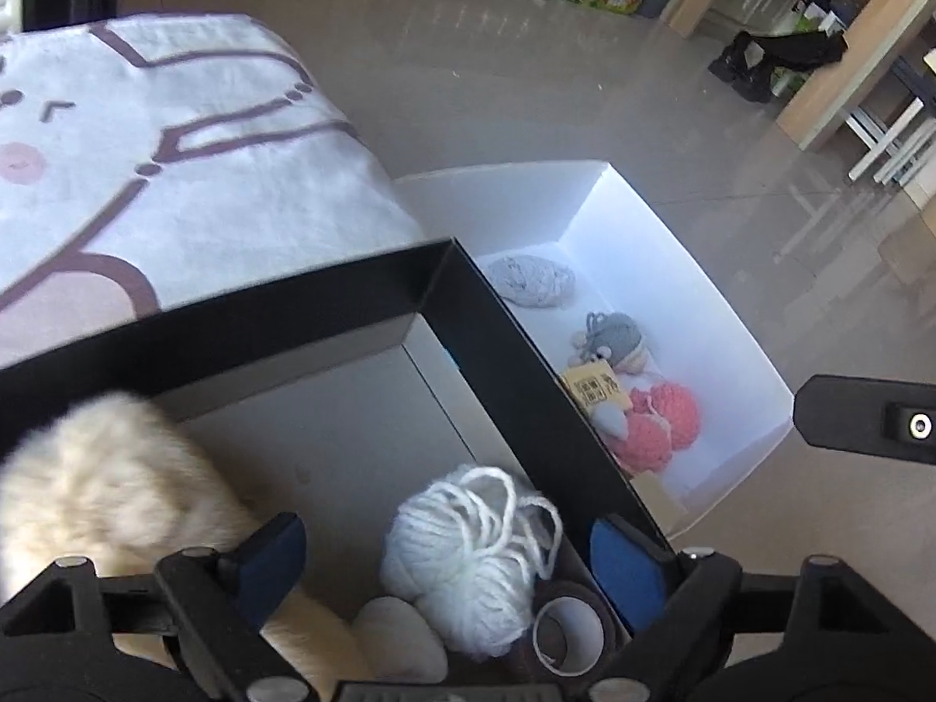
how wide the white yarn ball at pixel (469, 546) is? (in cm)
About 4.8 cm.
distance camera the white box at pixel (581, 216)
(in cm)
It's roughly 58.5 cm from the lens.
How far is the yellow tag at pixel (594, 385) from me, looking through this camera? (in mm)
Around 496 mm.
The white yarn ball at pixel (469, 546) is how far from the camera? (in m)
Close to 0.172 m.
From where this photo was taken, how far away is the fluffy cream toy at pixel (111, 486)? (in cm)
The depth is 12.4 cm.
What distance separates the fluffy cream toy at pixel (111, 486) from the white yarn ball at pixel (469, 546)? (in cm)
Around 10.4 cm.
